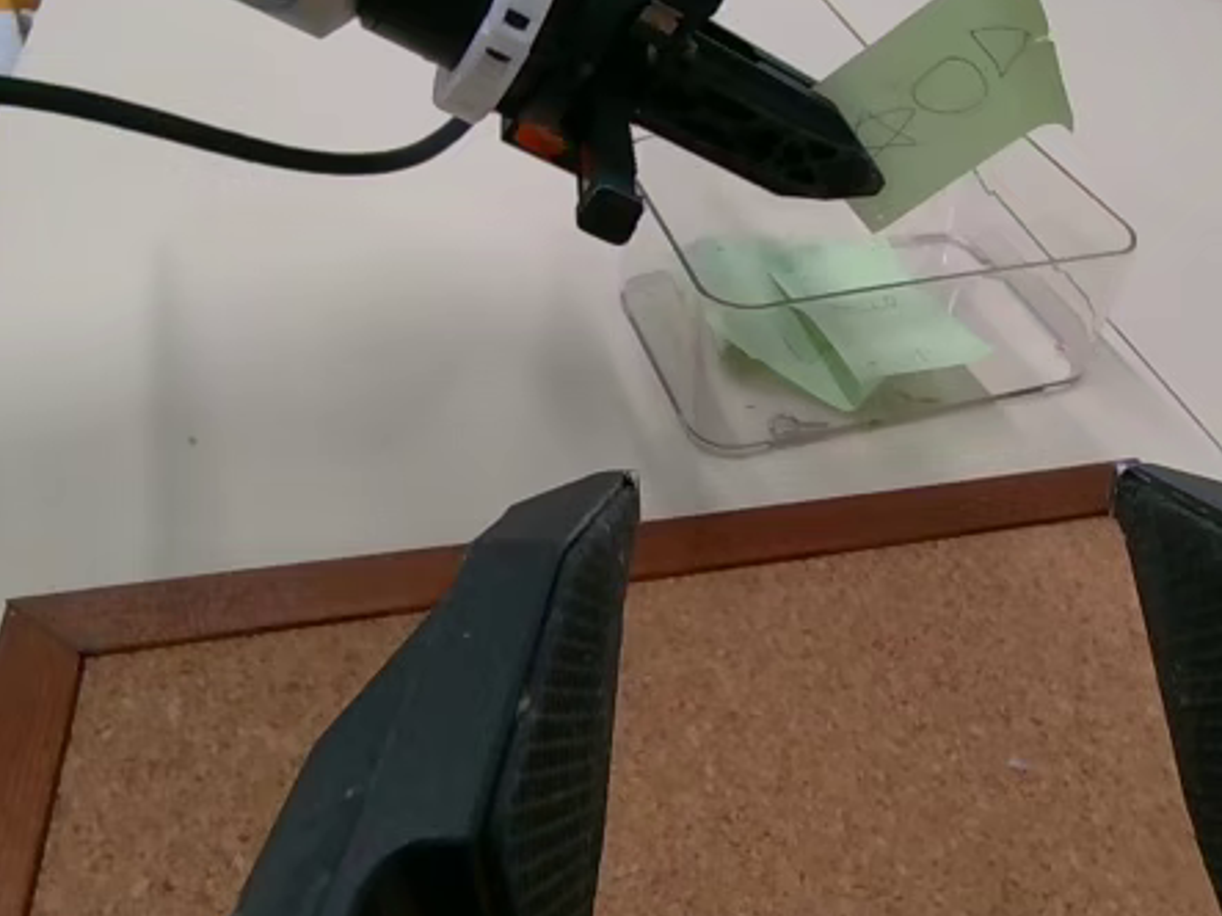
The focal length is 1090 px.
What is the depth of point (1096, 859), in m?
0.23
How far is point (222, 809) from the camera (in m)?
0.21
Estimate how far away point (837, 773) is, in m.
0.23
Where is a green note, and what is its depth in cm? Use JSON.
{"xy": [964, 75], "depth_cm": 27.7}
